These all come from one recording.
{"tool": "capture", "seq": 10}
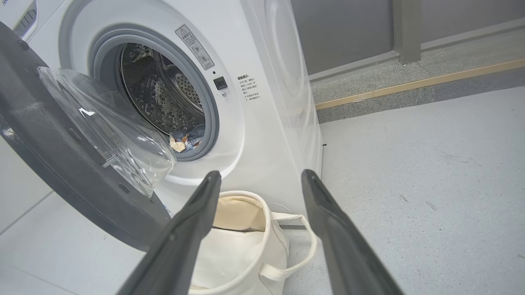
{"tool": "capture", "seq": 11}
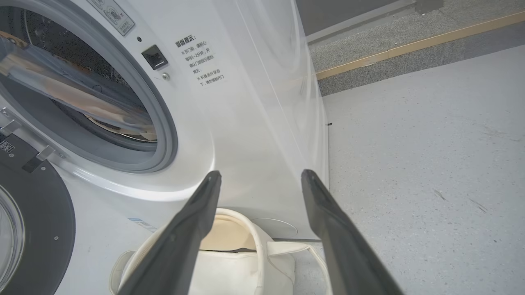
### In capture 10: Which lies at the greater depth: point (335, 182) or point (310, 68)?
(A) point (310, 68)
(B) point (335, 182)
(A)

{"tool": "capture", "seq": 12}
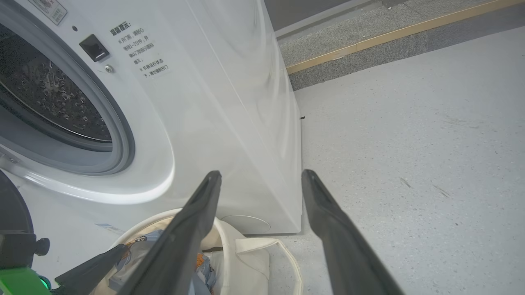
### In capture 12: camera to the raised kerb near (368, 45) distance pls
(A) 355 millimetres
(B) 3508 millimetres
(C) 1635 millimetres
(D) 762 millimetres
(D)

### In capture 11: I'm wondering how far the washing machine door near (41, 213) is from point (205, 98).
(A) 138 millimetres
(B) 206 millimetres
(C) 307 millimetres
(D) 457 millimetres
(D)

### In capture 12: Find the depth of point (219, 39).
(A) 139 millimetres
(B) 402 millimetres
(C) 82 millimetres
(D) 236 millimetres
(D)

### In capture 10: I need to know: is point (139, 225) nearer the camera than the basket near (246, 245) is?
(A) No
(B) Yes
(B)

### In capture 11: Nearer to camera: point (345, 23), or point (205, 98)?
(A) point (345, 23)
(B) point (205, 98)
(B)

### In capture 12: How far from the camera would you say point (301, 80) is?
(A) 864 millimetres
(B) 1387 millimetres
(A)

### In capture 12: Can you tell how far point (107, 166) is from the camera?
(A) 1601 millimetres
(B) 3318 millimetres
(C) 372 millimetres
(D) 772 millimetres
(C)

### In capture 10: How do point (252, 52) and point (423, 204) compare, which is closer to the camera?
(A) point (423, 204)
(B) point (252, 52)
(B)

